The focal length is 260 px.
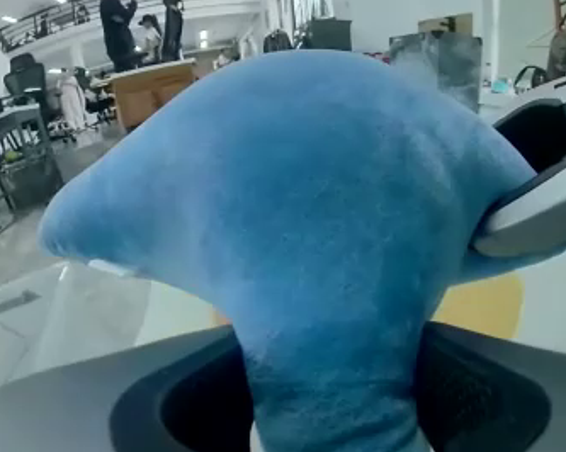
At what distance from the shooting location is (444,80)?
1330 mm

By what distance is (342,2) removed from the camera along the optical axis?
2676mm

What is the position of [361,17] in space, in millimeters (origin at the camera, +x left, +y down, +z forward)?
(-889, -2597, 2461)

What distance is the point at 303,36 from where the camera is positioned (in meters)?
2.425

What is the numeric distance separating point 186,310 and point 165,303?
0.048 metres

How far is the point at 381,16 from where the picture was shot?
2126 mm

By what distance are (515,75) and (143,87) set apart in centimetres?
280.0

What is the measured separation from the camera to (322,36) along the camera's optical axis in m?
2.312

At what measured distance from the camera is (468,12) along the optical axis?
122.7 centimetres

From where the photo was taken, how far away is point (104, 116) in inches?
159.69

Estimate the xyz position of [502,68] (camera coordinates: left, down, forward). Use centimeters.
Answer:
(-166.9, -120.3, 129.6)

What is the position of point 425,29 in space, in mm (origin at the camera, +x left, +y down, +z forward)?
(-1225, -1756, 1647)

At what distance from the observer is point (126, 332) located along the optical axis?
2.257 feet

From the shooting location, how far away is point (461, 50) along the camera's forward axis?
1240 mm
